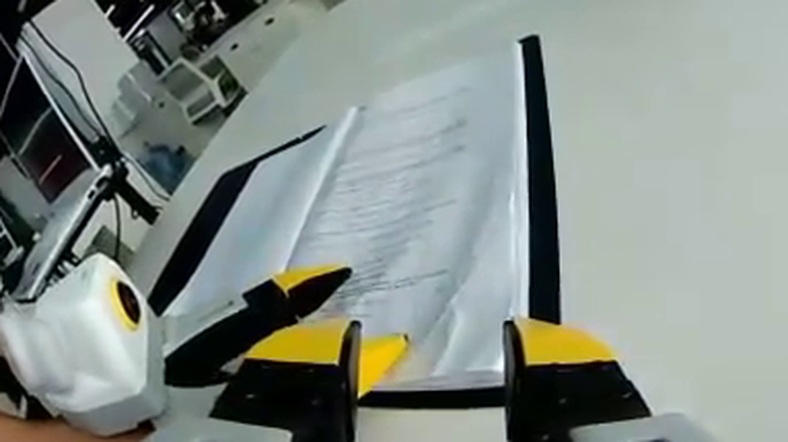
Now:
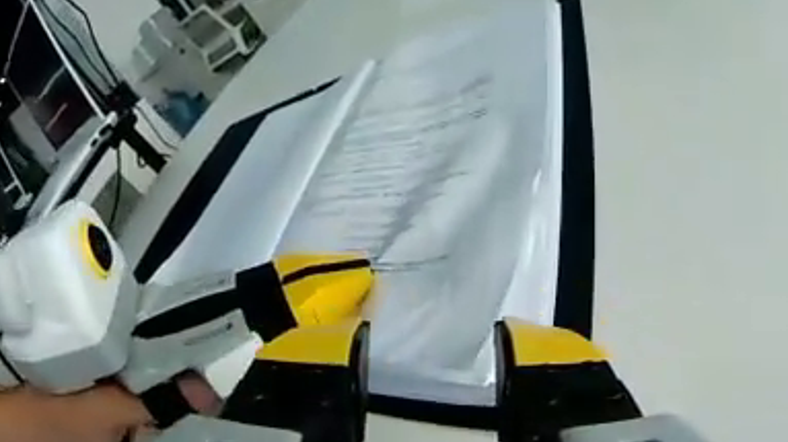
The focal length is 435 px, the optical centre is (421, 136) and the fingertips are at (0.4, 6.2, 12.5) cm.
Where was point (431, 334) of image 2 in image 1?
[423, 346]
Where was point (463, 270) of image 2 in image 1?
[458, 282]
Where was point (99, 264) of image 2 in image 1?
[129, 317]
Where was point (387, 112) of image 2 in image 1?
[372, 154]
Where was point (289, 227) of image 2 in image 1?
[290, 262]
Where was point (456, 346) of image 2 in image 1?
[447, 347]
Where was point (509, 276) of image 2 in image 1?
[491, 291]
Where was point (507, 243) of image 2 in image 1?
[487, 259]
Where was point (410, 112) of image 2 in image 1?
[393, 152]
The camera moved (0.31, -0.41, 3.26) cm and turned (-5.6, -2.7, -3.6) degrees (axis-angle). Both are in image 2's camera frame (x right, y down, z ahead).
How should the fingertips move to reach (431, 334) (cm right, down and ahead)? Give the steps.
In image 1: (423, 346)
Lens distortion: too large to triangulate
Depth: about 16.1 cm
Right of the camera: about 0.4 cm
Down from the camera: about 7.9 cm
From the fingertips = (right, down, depth) - fingertips = (0.4, 7.9, 16.1) - (0.4, 6.2, 12.5) = (0.0, 1.7, 3.6) cm
Is that point where the fingertips would close? no
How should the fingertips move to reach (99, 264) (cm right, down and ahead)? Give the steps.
In image 1: (129, 317)
Lens distortion: too large to triangulate
Depth: about 14.3 cm
Right of the camera: about -13.8 cm
Down from the camera: about 5.5 cm
From the fingertips = (right, down, depth) - fingertips = (-13.8, 5.5, 14.3) - (0.4, 6.2, 12.5) = (-14.2, -0.7, 1.8) cm
Is that point where the fingertips would close? no
